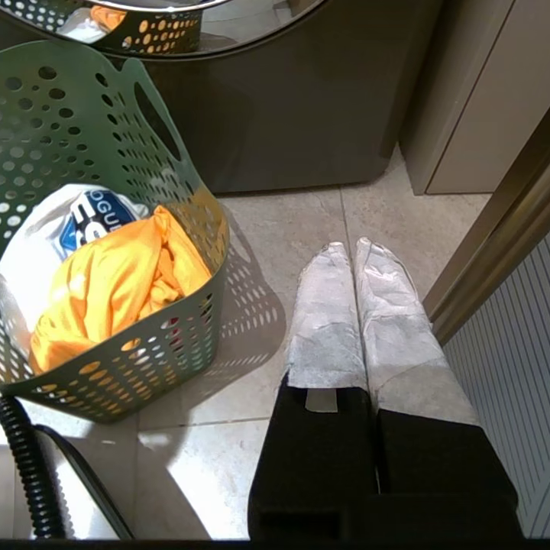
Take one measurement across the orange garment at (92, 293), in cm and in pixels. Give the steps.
True size ≈ 21.5 cm
Opposite edges: (33, 326), (190, 240)
Apparent size = sqrt((190 - 33)^2 + (326 - 240)^2) = 179 px
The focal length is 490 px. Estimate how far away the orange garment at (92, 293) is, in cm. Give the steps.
Depth = focal length * true size / apparent size = 490 * 21.5 / 179 = 58.9 cm
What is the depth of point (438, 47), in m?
0.70
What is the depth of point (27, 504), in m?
0.38
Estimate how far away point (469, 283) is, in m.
0.32
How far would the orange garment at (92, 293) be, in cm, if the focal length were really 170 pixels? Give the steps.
Depth = focal length * true size / apparent size = 170 * 21.5 / 179 = 20.4 cm
